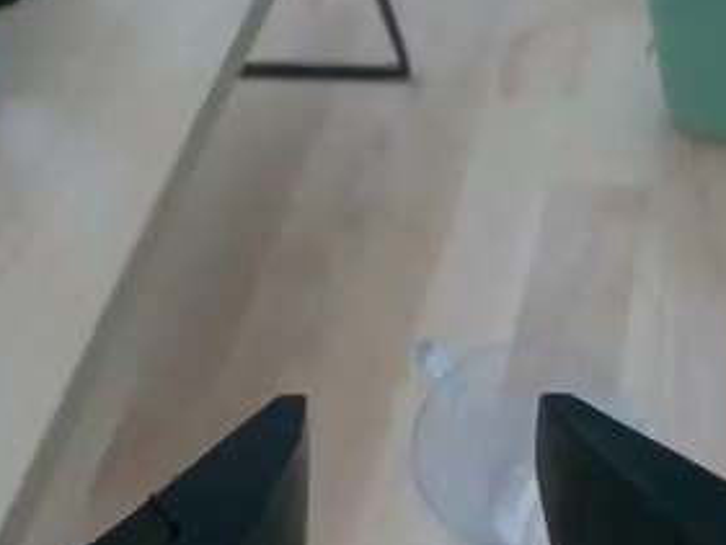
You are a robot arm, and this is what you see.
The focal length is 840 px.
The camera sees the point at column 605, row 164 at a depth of 42.2 cm.
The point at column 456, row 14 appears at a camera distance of 50.7 cm.
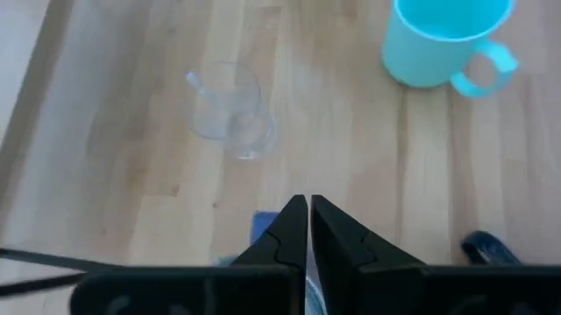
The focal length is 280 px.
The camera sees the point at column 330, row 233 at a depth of 7.6 cm.
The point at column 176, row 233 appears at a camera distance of 30.9 cm.
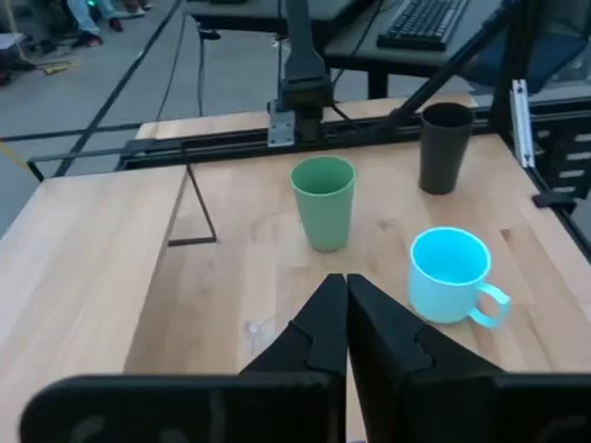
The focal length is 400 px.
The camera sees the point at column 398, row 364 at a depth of 6.1 cm.
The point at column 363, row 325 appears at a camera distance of 8.1 cm.
